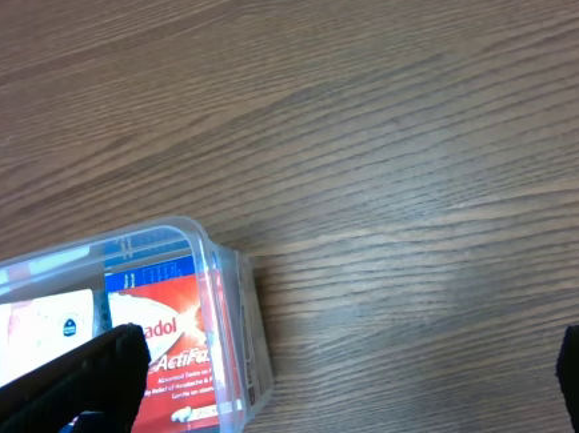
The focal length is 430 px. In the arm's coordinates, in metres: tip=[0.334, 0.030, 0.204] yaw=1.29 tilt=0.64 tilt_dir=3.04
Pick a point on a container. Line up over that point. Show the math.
Container: pixel (79, 265)
Where the gripper would land: (389, 302)
Error right in the picture ≈ -0.194 m
Error up in the picture ≈ 0.023 m
Picture right, in the arm's axes = (cos(yaw), sin(yaw)) = (cos(1.29), sin(1.29)) = (0.277, 0.961)
Picture up, in the arm's axes = (-sin(yaw), cos(yaw)) = (-0.961, 0.277)
Move = error right × picture right + error up × picture up = -0.194 × (0.277, 0.961) + 0.023 × (-0.961, 0.277) = (-0.076, -0.180) m
New position = tip + move = (0.334, 0.030) + (-0.076, -0.180) = (0.258, -0.150) m
Distance to move = √((-0.076)² + (-0.180)²) = 0.195 m
Lined up before moving (within 0.02 m)? 0.195 ≥ 0.02, so no
